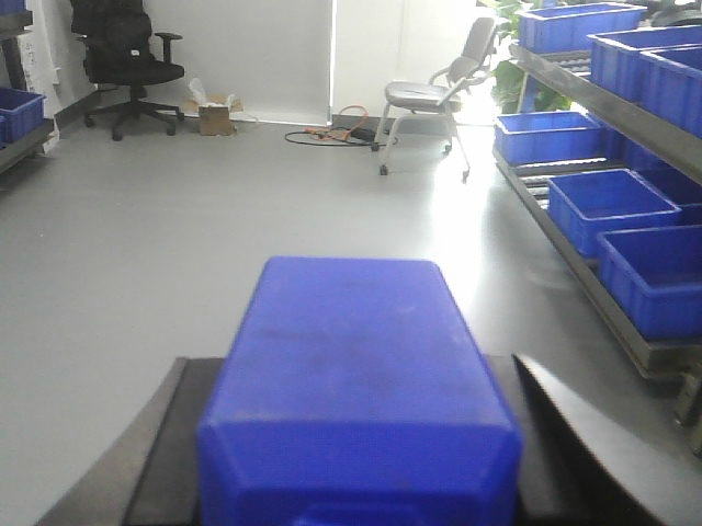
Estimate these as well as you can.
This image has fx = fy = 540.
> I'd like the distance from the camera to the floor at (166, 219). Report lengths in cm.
240.5 cm.
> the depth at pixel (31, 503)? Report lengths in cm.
116.8 cm.
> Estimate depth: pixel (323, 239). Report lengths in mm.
2315 mm.
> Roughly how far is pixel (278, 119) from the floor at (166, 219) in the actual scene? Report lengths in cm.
157.4 cm.
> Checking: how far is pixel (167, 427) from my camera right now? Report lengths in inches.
3.4 in.
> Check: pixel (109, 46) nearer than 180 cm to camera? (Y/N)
N.
